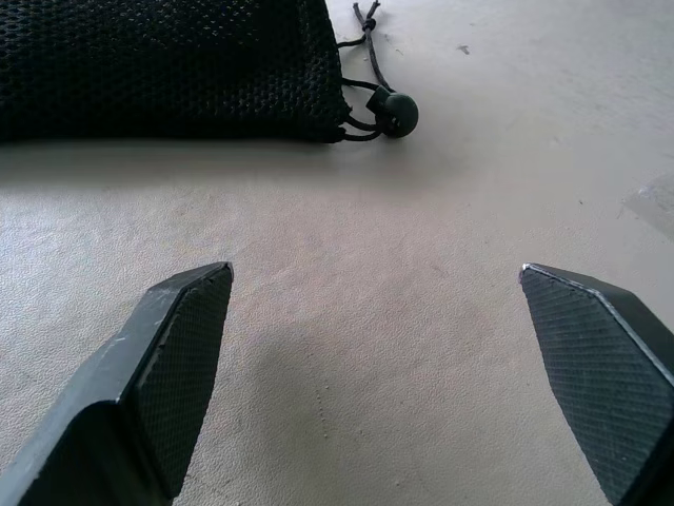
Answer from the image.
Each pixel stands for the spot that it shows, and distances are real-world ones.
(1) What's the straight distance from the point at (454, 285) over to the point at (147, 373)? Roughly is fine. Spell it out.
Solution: Ten centimetres
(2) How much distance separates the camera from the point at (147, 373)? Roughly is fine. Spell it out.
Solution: Six centimetres
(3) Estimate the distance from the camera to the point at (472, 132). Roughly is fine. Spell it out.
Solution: Eighteen centimetres
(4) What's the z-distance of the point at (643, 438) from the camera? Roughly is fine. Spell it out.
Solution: Six centimetres
